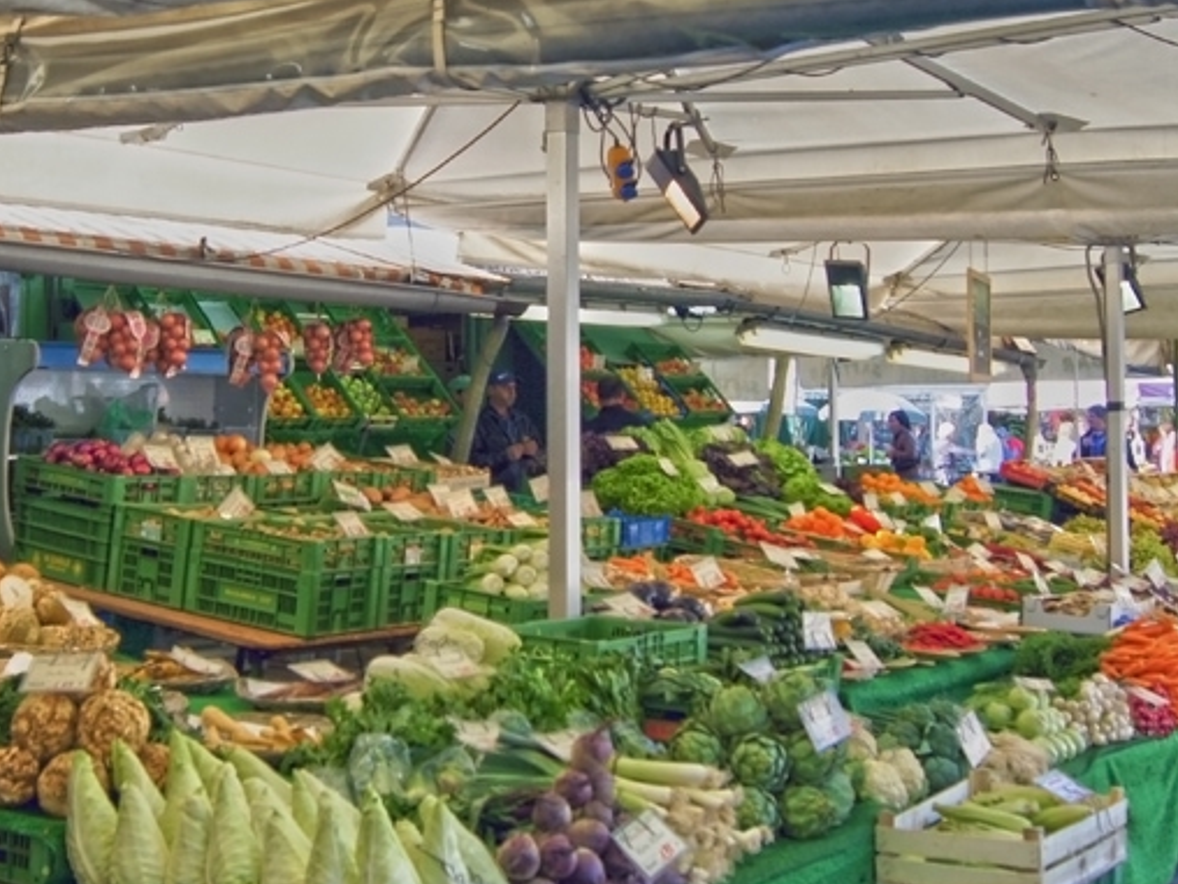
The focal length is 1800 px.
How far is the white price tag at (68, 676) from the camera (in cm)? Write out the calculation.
Edge pixels: (24, 672), (100, 673)
Physical size ≈ 19.6 cm
Size in pixels = √((100 − 24)² + (673 − 672)²) = 76 px
Depth = focal length × physical size / size in pixels = 1800 × 19.6 / 76 = 464.2 cm
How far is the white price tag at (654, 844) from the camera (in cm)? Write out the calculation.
Edge pixels: (627, 819), (674, 868)
Physical size ≈ 15.6 cm
Size in pixels = √((674 − 627)² + (868 − 819)²) = 68 px
Depth = focal length × physical size / size in pixels = 1800 × 15.6 / 68 = 412.9 cm
